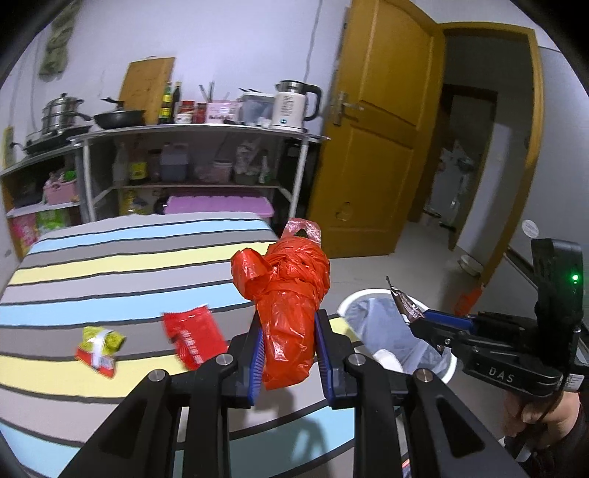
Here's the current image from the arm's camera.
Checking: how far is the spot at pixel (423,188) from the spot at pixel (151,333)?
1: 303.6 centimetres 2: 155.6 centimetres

1: 303.6 centimetres

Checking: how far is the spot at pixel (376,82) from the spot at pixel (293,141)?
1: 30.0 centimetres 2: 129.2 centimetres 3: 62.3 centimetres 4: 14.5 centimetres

3: 62.3 centimetres

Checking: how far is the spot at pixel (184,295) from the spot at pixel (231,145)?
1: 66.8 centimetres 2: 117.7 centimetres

2: 117.7 centimetres

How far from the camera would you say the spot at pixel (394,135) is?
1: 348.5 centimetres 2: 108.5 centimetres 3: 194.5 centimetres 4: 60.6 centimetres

2: 108.5 centimetres

